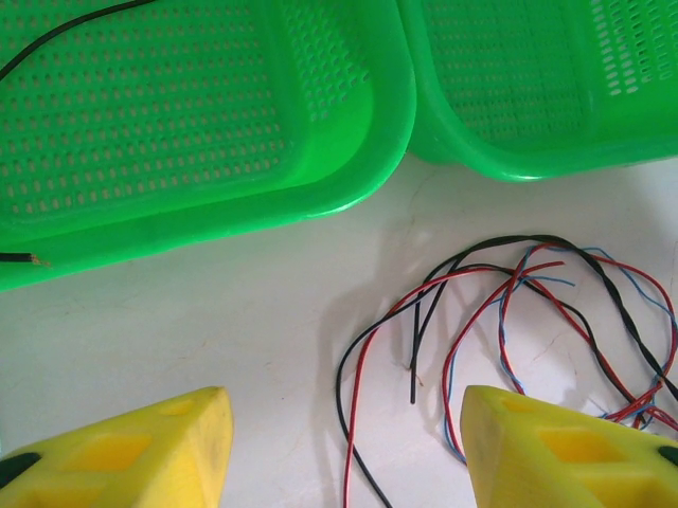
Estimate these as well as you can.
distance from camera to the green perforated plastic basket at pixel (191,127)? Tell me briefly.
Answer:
10.4 in, roughly.
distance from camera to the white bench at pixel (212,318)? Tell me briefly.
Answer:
10.3 in, roughly.
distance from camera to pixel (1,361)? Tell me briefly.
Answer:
8.9 in, roughly.
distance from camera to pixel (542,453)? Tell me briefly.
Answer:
2.5 in, roughly.
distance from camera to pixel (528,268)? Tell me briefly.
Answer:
13.1 in, roughly.
